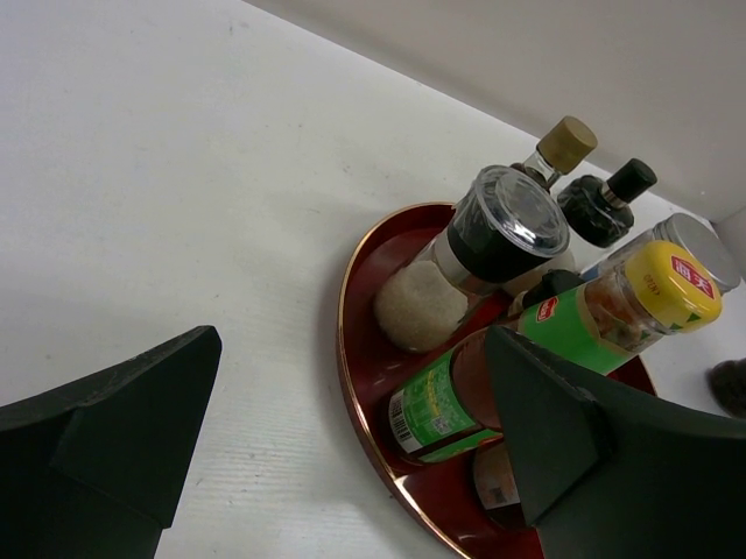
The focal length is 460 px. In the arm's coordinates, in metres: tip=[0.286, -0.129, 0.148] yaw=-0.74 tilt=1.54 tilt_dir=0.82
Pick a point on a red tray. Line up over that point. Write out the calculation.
Red tray: pixel (436, 494)
Going straight down, the gripper lands at: (242, 453)
Offset right in the image ≈ 0.122 m
Offset up in the image ≈ -0.009 m
Image right, in the arm's axes = (cos(yaw), sin(yaw)) = (cos(-0.74), sin(-0.74)) = (0.738, -0.674)
Image up, in the arm's axes = (-sin(yaw), cos(yaw)) = (0.674, 0.738)
Move = offset right × image right + offset up × image up = 0.122 × (0.738, -0.674) + (-0.009) × (0.674, 0.738) = (0.084, -0.089) m
Goal = tip + move = (0.286, -0.129) + (0.084, -0.089) = (0.370, -0.218) m
Distance to move = √(0.084² + (-0.089)²) = 0.122 m
Lined up before moving (within 0.02 m)? 0.122 ≥ 0.02, so no
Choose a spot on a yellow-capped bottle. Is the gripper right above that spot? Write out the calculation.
Yellow-capped bottle: pixel (659, 294)
Going straight down, the gripper lands at: (242, 453)
Offset right in the image ≈ 0.089 m
Offset up in the image ≈ 0.012 m
Image right, in the arm's axes = (cos(yaw), sin(yaw)) = (cos(-0.74), sin(-0.74)) = (0.738, -0.674)
Image up, in the arm's axes = (-sin(yaw), cos(yaw)) = (0.674, 0.738)
Move = offset right × image right + offset up × image up = 0.089 × (0.738, -0.674) + 0.012 × (0.674, 0.738) = (0.074, -0.051) m
Goal = tip + move = (0.286, -0.129) + (0.074, -0.051) = (0.360, -0.180) m
Distance to move = √(0.074² + (-0.051)²) = 0.090 m
Lined up (within 0.02 m)? 0.090 ≥ 0.02, so no
